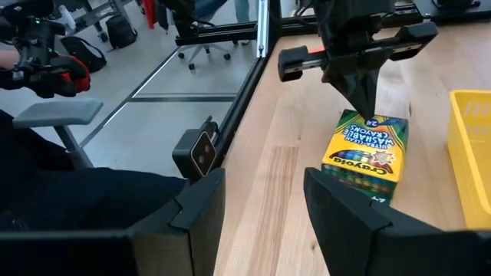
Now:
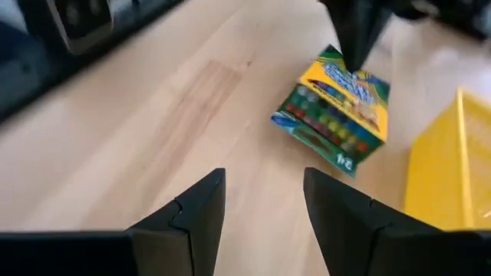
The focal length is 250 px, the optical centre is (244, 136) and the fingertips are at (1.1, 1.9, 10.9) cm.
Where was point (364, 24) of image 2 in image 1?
[359, 88]
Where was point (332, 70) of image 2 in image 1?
[351, 132]
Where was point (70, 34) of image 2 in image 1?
[202, 169]
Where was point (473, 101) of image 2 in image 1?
[469, 92]
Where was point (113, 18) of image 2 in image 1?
[215, 150]
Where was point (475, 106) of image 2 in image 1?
[472, 94]
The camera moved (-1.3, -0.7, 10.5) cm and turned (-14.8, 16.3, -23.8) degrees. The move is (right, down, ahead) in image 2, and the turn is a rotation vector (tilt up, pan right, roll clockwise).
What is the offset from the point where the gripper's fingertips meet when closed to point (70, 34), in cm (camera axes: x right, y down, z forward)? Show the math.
Match in image 1: (202, 169)
Lens distortion: small
Corrected for the turn = (202, 169) rotated by (14.8, -16.3, 23.8) degrees = (127, 68)
Parallax in x = 127 - 70 = 57 px
Pixels from centre = 127 - 244 = -117 px
Depth = (focal length · move right - pixels from centre · move ahead) / parallax = (250 · (-1.3) - (-117) · 10.5) / 57 = (-325 - (-1228.5)) / 57 = 903.5 / 57 = 15.9 cm
Right of the camera ≈ -11.2 cm
Down from the camera ≈ -6.6 cm
Offset = (right, down, depth) - fingertips = (-11.2, -6.6, 15.9) - (1.1, 1.9, 10.9) = (-12.3, -8.5, 5.0) cm
Between the fingers? no
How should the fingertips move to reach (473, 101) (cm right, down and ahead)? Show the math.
Match in image 1: (469, 92)
Lens distortion: small
Corrected for the turn = (469, 92) rotated by (14.8, -16.3, 23.8) degrees = (381, 107)
Parallax in x = 381 - 473 = -92 px
Pixels from centre = 381 - 244 = 137 px
Depth = (focal length · move right - pixels from centre · move ahead) / parallax = (250 · (-1.3) - 137 · 10.5) / (-92) = (-325 - 1438.5) / (-92) = -1763.5 / (-92) = 19.2 cm
Right of the camera ≈ 17.9 cm
Down from the camera ≈ -2.7 cm
Offset = (right, down, depth) - fingertips = (17.9, -2.7, 19.2) - (1.1, 1.9, 10.9) = (16.8, -4.6, 8.3) cm
Between the fingers? no
